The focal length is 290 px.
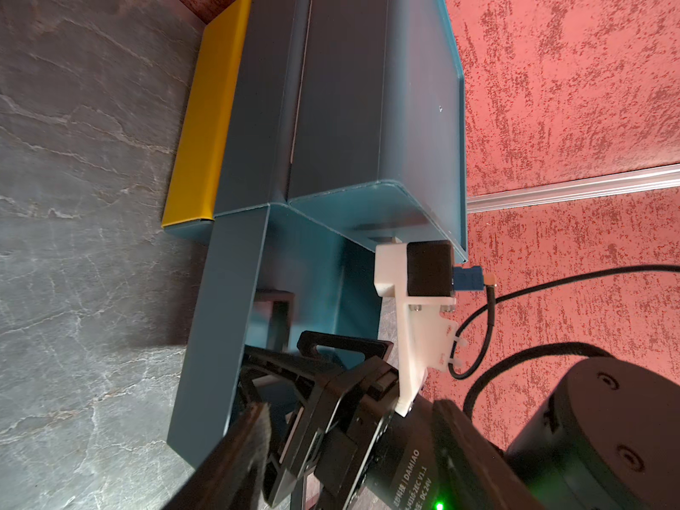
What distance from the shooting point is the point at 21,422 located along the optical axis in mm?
189

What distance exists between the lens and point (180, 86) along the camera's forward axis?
28.4 cm

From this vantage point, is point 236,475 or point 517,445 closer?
point 236,475

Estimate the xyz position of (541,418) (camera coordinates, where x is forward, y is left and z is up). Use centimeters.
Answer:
(10.8, -7.8, -6.0)

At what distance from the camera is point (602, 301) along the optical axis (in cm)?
60.0

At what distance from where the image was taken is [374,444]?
0.150 meters

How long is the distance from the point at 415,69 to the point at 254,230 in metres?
0.135

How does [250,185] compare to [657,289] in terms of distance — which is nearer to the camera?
[250,185]

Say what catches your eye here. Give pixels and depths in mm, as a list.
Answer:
- yellow panel [198,132]: 252 mm
- chest [344,111]: 161 mm

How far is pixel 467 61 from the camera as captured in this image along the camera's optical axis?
35.2 cm

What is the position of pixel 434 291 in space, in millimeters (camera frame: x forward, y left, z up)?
(157, -53, -19)

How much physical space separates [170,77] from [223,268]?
0.200m

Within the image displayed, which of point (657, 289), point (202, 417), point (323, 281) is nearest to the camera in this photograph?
point (202, 417)

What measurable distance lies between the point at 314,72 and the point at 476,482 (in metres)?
0.203

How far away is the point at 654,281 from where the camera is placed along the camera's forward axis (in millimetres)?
561

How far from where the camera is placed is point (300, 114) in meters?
0.183

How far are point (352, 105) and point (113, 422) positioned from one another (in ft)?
0.907

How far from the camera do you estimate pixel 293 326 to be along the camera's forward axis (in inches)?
11.43
